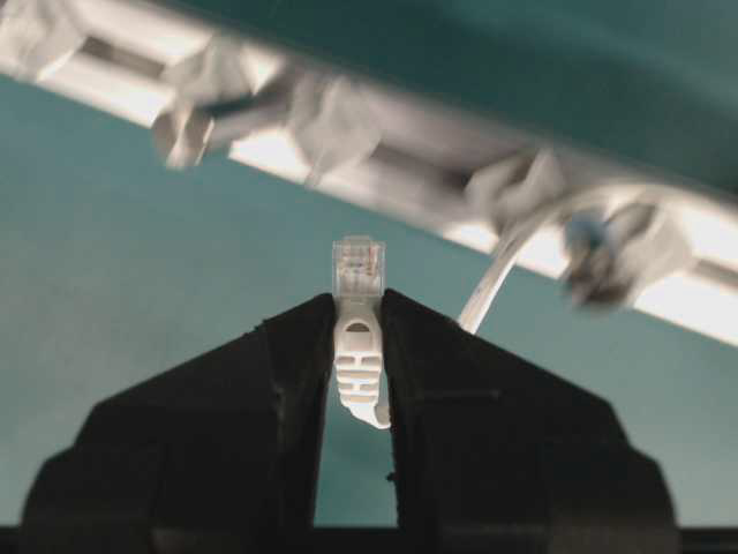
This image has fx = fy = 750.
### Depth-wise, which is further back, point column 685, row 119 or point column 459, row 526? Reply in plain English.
Of point column 685, row 119 and point column 459, row 526, the one farther from the camera is point column 685, row 119.

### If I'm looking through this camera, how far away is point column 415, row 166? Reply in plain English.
Relative to the camera, point column 415, row 166 sits at a depth of 19.1 cm.

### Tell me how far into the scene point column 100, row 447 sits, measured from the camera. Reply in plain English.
The distance between the camera and point column 100, row 447 comes out to 7.6 cm.

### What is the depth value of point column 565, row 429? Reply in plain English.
The estimated depth of point column 565, row 429 from the camera is 8.4 cm.

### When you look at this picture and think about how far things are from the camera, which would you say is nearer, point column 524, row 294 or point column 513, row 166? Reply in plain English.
Of point column 524, row 294 and point column 513, row 166, the shallower in depth is point column 513, row 166.

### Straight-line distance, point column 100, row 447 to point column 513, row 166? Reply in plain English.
As the crow flies, point column 100, row 447 to point column 513, row 166 is 12.7 cm.

